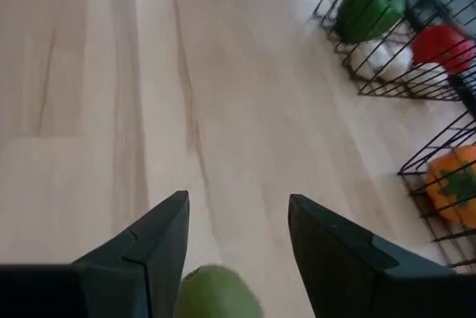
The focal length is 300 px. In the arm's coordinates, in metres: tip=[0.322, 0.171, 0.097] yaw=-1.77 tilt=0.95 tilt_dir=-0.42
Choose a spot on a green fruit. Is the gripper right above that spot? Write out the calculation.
Green fruit: at (215, 296)
Going straight down, the gripper lands at: (180, 266)
Error right in the image ≈ 0.013 m
Error up in the image ≈ -0.022 m
Image right, in the arm's axes = (cos(yaw), sin(yaw)) = (cos(-1.77), sin(-1.77)) = (-0.198, -0.980)
Image up, in the arm's axes = (-sin(yaw), cos(yaw)) = (0.980, -0.198)
Move = error right * image right + error up * image up = 0.013 * (-0.198, -0.980) + (-0.022) * (0.980, -0.198) = (-0.024, -0.008) m
Goal = tip + move = (0.322, 0.171) + (-0.024, -0.008) = (0.298, 0.163) m
Distance to move = sqrt((-0.024)^2 + (-0.008)^2) = 0.025 m
Lined up (within 0.02 m)? 0.025 >= 0.02, so no
